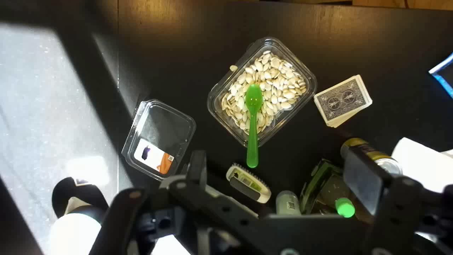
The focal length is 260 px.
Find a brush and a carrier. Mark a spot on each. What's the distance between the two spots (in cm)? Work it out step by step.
Brush: at (250, 182), depth ≈ 55.2 cm
Carrier: at (288, 203), depth ≈ 50.7 cm
Offset in the image plane ≈ 7.9 cm
Depth offset = 55.2 − 50.7 = 4.5 cm
Distance = √(offset in the image plane² + depth offset²) = √(7.9² + 4.5²) = 9.1 cm
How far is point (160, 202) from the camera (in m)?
0.112
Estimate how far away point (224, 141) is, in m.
0.581
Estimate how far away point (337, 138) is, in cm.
54.0
